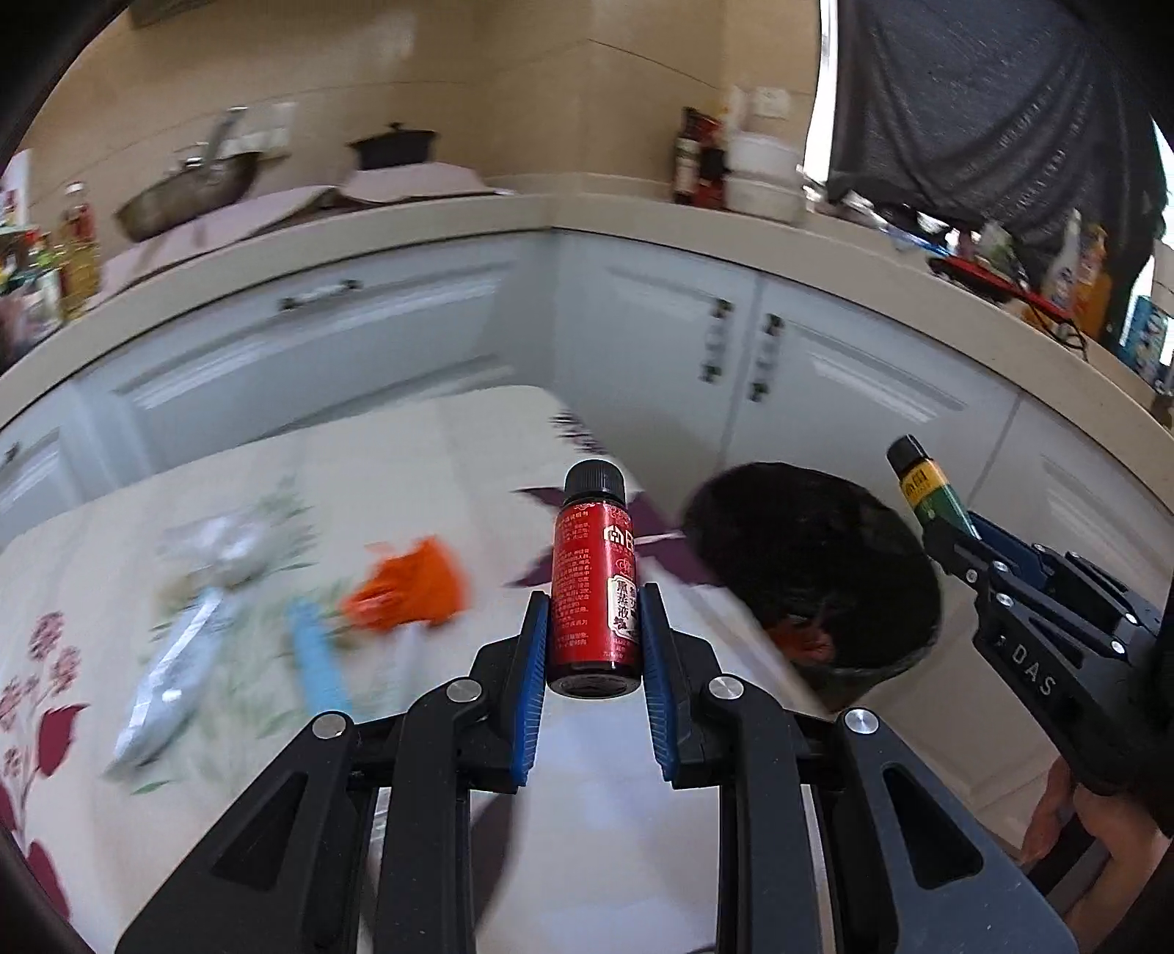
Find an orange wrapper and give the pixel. column 412, row 588
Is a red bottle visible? yep
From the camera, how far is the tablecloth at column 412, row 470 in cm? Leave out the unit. 31.0
